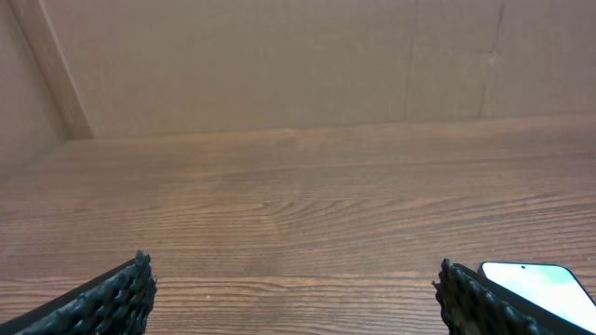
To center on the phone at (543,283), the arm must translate right.
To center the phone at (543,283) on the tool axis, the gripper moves 21 centimeters to the right and 13 centimeters down.
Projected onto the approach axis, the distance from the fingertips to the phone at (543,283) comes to 12 centimeters.
